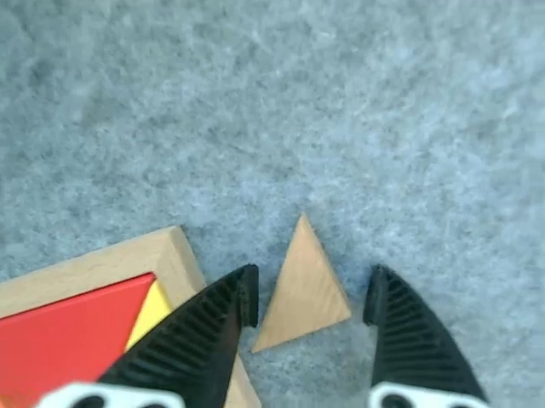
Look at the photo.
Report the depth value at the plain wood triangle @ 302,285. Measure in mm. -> Somewhere near 113 mm.
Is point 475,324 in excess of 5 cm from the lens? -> Yes
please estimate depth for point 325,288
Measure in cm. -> Close to 11.2 cm.
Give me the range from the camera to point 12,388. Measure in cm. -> It's about 13.7 cm away.
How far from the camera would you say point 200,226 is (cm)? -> Close to 12.0 cm.
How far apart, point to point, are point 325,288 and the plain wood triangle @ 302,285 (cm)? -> That's roughly 0.7 cm.
